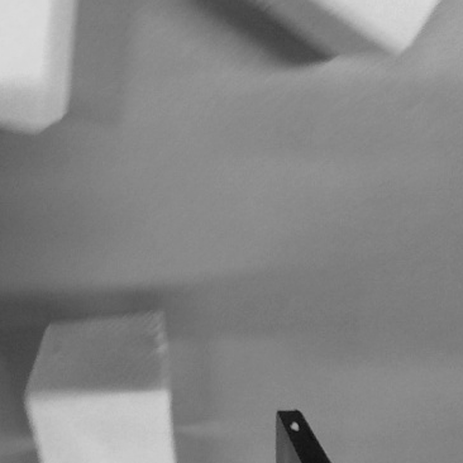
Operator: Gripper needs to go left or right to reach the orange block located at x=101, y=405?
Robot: left
